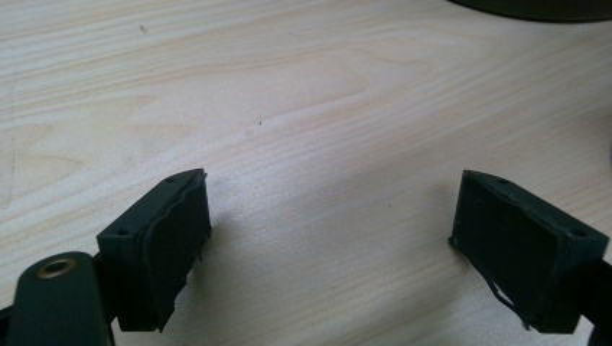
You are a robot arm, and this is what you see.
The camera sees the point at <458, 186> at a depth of 11.5 cm.
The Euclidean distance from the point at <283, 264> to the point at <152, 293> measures 4.6 cm.
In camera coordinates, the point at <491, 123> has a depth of 12.8 cm.
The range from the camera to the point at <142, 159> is 12.1 cm.
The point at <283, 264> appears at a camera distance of 10.3 cm.
